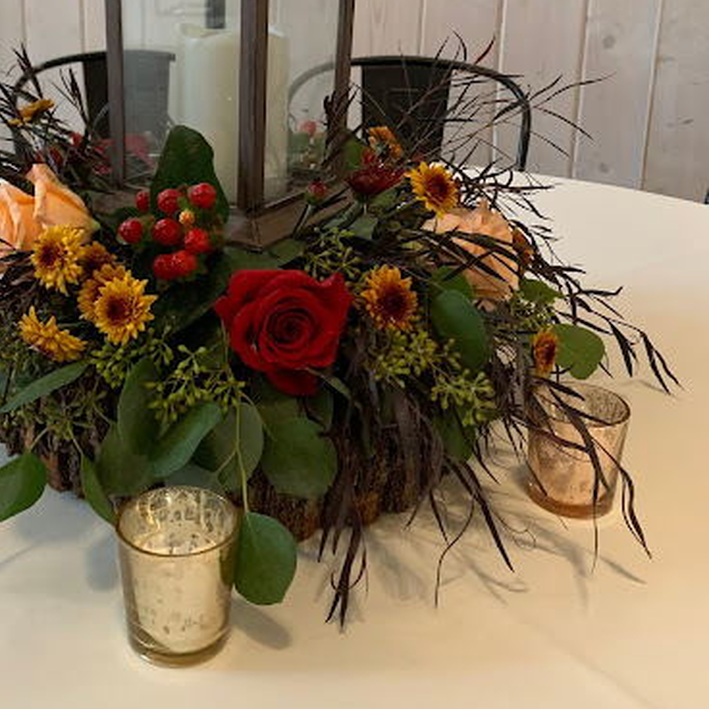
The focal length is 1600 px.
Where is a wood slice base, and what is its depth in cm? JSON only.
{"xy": [262, 494], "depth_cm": 87.5}
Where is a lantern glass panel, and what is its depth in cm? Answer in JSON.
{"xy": [303, 35], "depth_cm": 93.1}
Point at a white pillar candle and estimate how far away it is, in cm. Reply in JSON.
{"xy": [222, 101], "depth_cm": 91.4}
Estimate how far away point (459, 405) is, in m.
0.848
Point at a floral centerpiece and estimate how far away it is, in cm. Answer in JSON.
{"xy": [237, 326], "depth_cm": 82.0}
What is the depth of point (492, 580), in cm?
85.9
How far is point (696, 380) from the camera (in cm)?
109.3
